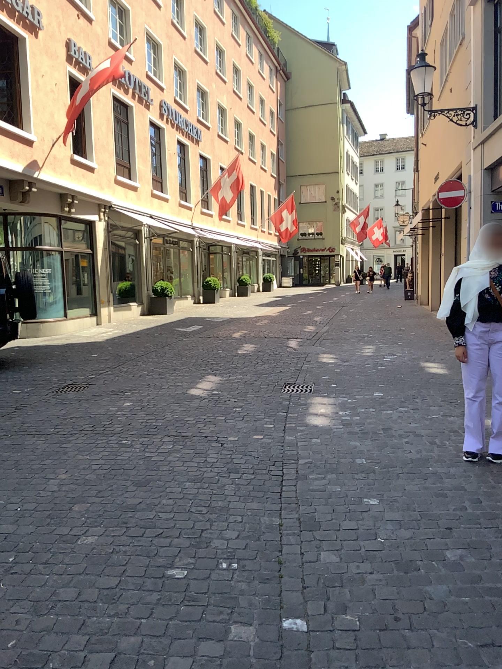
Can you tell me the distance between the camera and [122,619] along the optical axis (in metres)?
2.19

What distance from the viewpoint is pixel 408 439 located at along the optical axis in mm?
4457

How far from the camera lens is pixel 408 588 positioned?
2391 mm

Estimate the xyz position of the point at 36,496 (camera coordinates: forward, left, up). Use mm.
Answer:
(3439, 1327, -1011)

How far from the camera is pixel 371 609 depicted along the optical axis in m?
2.25

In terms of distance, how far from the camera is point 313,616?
7.27ft

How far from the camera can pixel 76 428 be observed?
497 centimetres

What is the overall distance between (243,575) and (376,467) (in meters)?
1.62

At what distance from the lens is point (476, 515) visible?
308 cm

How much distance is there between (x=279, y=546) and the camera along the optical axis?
9.20ft

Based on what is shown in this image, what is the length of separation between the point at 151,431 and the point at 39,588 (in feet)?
8.09

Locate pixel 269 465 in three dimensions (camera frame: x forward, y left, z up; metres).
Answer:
(3.99, -0.12, -0.95)

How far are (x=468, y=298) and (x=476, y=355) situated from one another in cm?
40

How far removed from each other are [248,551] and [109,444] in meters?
2.08

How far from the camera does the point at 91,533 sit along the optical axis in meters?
2.93

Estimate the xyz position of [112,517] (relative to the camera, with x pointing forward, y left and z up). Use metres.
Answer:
(3.12, 0.78, -1.03)

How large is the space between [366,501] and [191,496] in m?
1.06
